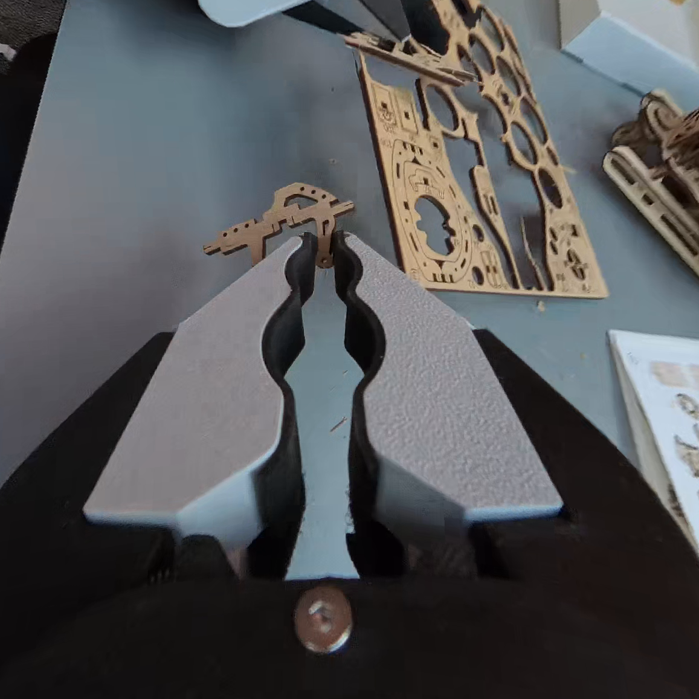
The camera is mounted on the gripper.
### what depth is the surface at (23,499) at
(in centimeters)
6.8 centimetres

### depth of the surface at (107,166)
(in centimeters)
17.2 centimetres

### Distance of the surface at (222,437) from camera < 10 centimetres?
yep

